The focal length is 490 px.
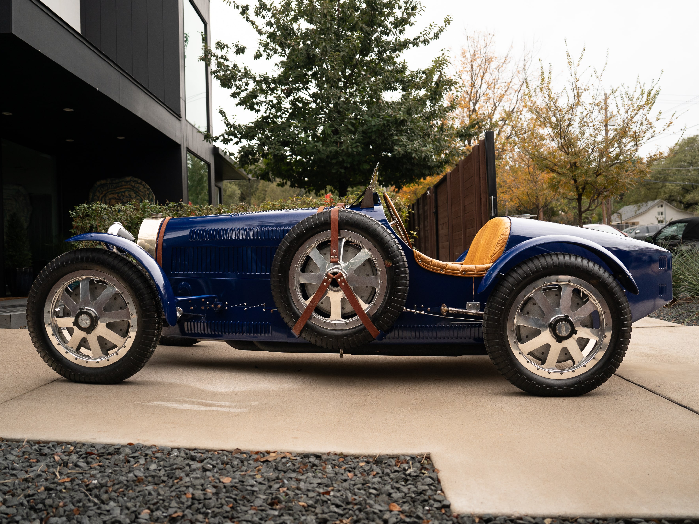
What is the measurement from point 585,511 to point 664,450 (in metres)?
0.72

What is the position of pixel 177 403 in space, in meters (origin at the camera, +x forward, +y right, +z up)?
(2.62, -0.93, -0.76)

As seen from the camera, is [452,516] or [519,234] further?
[519,234]

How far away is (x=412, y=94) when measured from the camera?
12110 mm

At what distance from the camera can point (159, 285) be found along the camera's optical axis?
2966mm

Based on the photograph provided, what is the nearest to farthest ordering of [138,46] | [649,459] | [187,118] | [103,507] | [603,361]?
[103,507], [649,459], [603,361], [138,46], [187,118]

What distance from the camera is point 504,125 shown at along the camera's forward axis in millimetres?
21301

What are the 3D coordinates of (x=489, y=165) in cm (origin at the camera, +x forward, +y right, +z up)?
(468, 132, 92)

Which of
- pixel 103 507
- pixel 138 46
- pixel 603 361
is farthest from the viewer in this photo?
pixel 138 46

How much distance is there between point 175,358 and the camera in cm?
383

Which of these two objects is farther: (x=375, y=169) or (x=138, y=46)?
(x=138, y=46)

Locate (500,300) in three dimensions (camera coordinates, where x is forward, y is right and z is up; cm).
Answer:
(276, 84, -22)

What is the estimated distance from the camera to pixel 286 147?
1164 centimetres

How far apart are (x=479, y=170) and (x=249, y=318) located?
3588 mm

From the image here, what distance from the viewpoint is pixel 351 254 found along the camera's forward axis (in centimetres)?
300

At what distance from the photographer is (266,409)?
2.52 metres

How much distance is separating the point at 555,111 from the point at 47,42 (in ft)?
43.1

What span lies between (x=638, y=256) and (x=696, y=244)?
6763 mm

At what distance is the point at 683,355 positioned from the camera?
3881 mm

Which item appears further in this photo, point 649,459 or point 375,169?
point 375,169

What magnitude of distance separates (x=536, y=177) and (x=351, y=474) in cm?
2171

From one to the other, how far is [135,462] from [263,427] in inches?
23.1

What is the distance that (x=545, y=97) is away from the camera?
14.9 meters
